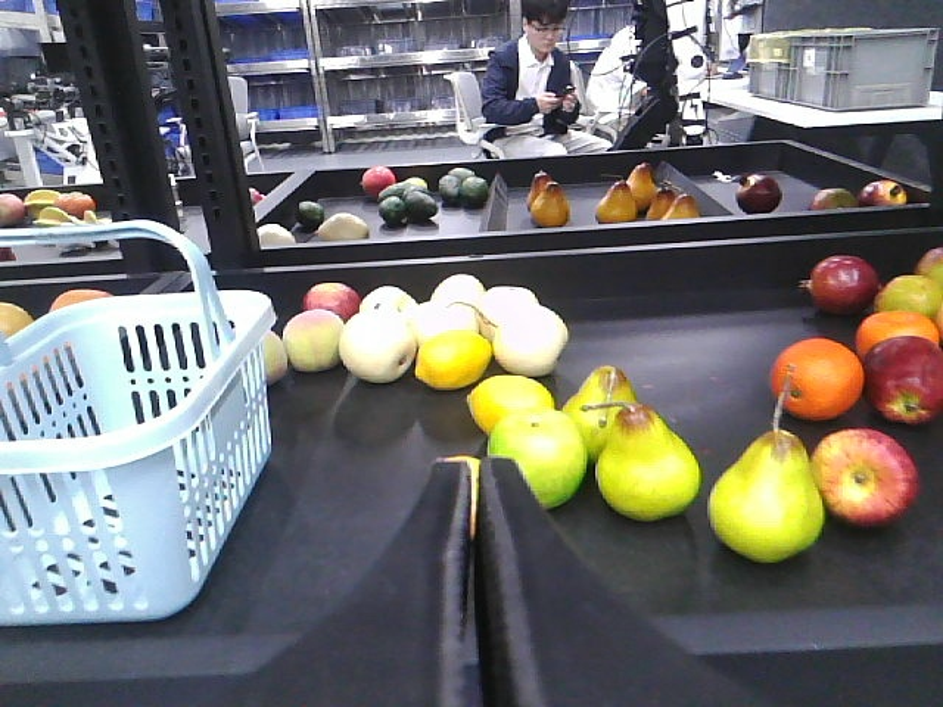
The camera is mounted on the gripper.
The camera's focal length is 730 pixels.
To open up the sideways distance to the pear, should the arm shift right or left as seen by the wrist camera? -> Left.
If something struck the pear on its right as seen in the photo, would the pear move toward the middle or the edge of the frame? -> The middle.
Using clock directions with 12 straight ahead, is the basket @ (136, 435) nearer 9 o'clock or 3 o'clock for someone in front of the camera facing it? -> 3 o'clock.
